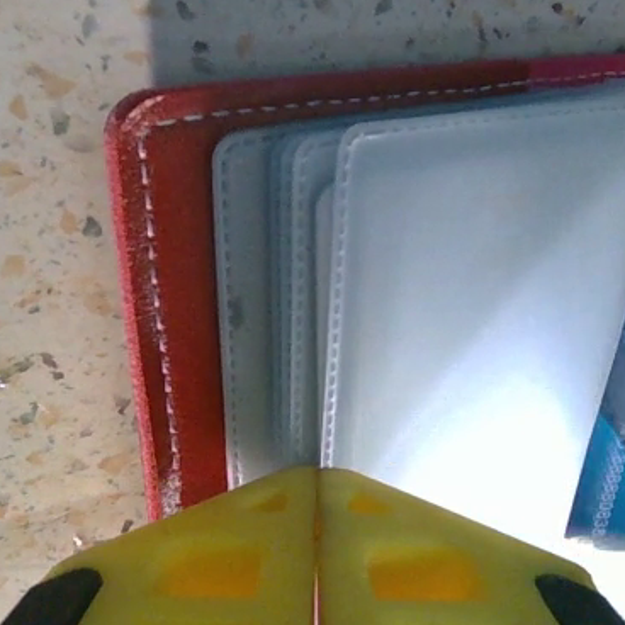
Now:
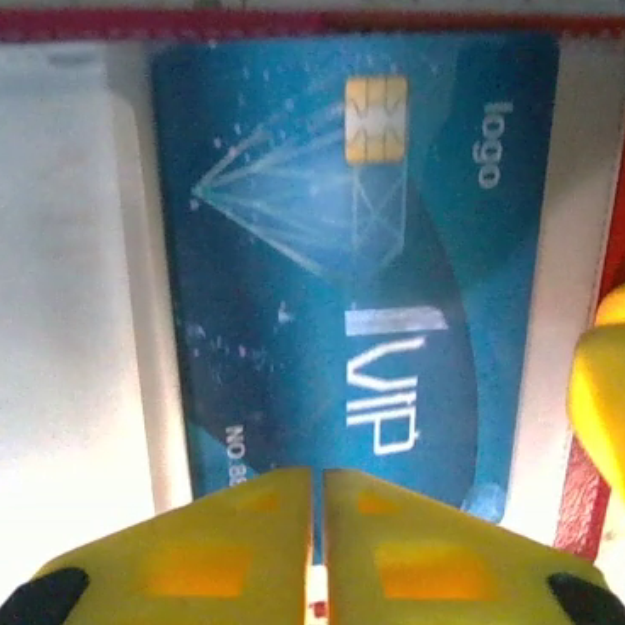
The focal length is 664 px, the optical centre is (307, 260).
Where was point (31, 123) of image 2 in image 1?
[573, 160]
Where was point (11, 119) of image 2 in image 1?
[562, 158]
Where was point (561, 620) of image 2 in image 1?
on the gripper
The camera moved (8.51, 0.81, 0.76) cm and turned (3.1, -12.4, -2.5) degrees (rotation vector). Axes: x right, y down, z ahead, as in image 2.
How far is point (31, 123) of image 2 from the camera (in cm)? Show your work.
In image 1: (573, 160)
Lens distortion: small
With the camera's turn undone = (573, 160) rotated by (-3.1, 12.4, 2.5) degrees = (760, 203)
Disparity in x = 760 - 31 = 729 px
Pixels from centre = 760 - 307 = 453 px
Depth = (focal length × move right - pixels from centre × move ahead) / disparity = (664 × 8.51 - 453 × 0.76) / 729 = (5650.64 - 344.28) / 729 = 5306.36 / 729 = 7.3 cm
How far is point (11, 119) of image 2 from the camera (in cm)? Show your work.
In image 1: (562, 158)
Lens distortion: small
With the camera's turn undone = (562, 158) rotated by (-3.1, 12.4, 2.5) degrees = (747, 201)
Disparity in x = 747 - 11 = 736 px
Pixels from centre = 747 - 307 = 440 px
Depth = (focal length × move right - pixels from centre × move ahead) / disparity = (664 × 8.51 - 440 × 0.76) / 736 = (5650.64 - 334.4) / 736 = 5316.24 / 736 = 7.2 cm
